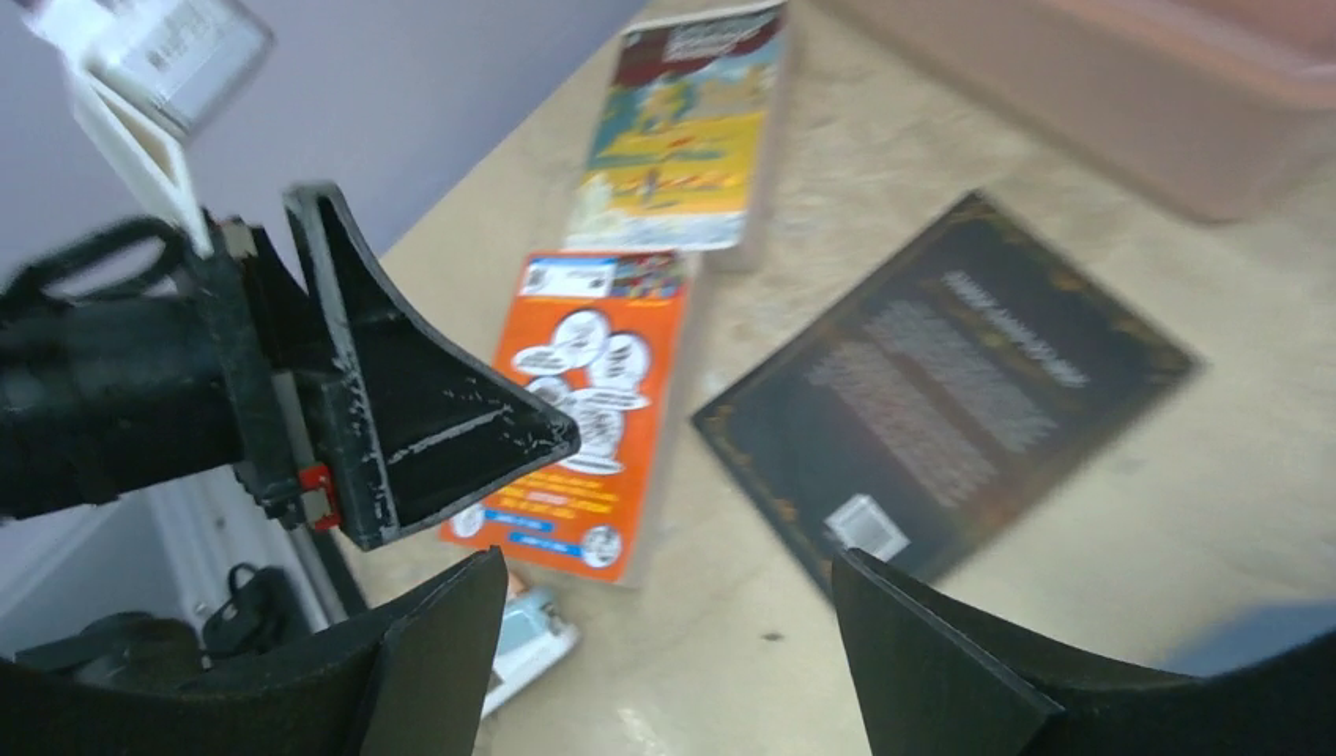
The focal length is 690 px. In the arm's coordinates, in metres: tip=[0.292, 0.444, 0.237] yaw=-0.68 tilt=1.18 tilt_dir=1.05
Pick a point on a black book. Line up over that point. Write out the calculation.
Black book: at (961, 378)
Spot straight below the gripper: (830, 631)
Offset right in the image ~ 0.081 m
Offset up in the image ~ 0.119 m
Image right, in the arm's axes = (cos(yaw), sin(yaw)) = (cos(-0.68), sin(-0.68)) = (0.778, -0.629)
Image up, in the arm's axes = (-sin(yaw), cos(yaw)) = (0.629, 0.778)
Move = offset right * image right + offset up * image up = 0.081 * (0.778, -0.629) + 0.119 * (0.629, 0.778) = (0.138, 0.042) m
New position = tip + move = (0.292, 0.444) + (0.138, 0.042) = (0.430, 0.486) m
Distance to move = sqrt(0.138**2 + 0.042**2) = 0.144 m
Lined up already (within 0.02 m)? 0.144 >= 0.02, so no
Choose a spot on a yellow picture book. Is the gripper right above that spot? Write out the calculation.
Yellow picture book: at (693, 134)
Spot straight below the gripper: (830, 631)
Offset right in the image ~ -0.054 m
Offset up in the image ~ 0.309 m
Image right, in the arm's axes = (cos(yaw), sin(yaw)) = (cos(-0.68), sin(-0.68)) = (0.778, -0.629)
Image up, in the arm's axes = (-sin(yaw), cos(yaw)) = (0.629, 0.778)
Move = offset right * image right + offset up * image up = -0.054 * (0.778, -0.629) + 0.309 * (0.629, 0.778) = (0.152, 0.274) m
New position = tip + move = (0.292, 0.444) + (0.152, 0.274) = (0.444, 0.718) m
Distance to move = sqrt(0.152**2 + 0.274**2) = 0.313 m
Lined up (within 0.02 m)? 0.313 >= 0.02, so no
